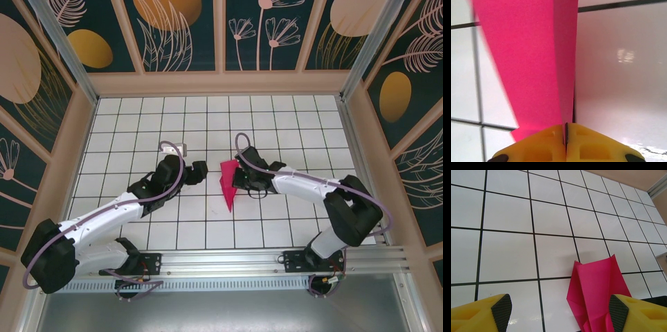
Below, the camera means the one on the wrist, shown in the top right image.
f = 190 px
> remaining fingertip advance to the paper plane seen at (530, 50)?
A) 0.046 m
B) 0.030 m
A) 0.046 m
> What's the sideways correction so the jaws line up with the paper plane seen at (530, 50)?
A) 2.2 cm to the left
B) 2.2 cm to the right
A) 2.2 cm to the left
